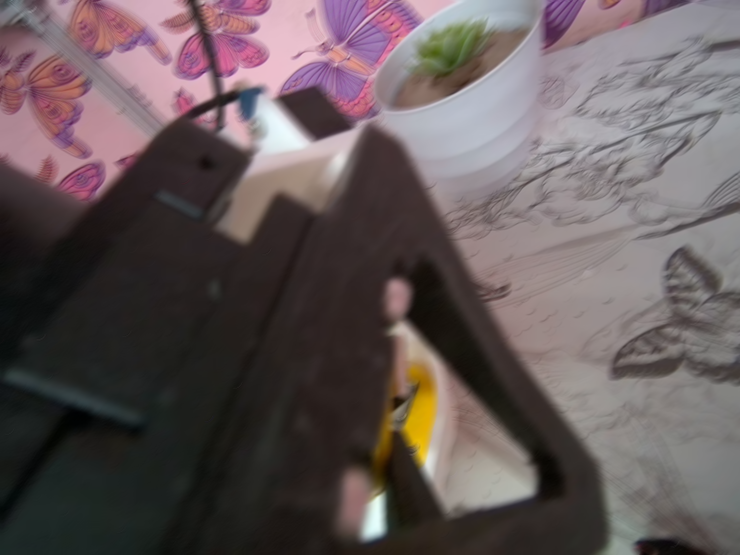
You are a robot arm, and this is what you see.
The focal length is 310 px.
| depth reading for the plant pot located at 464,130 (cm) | 23 |
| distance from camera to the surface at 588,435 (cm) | 19 |
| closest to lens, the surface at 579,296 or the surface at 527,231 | surface at 579,296 |
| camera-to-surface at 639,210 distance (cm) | 24 |
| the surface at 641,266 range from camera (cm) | 22 |
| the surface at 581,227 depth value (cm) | 25 |
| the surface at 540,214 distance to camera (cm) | 27 |
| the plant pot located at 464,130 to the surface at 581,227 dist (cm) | 11 |
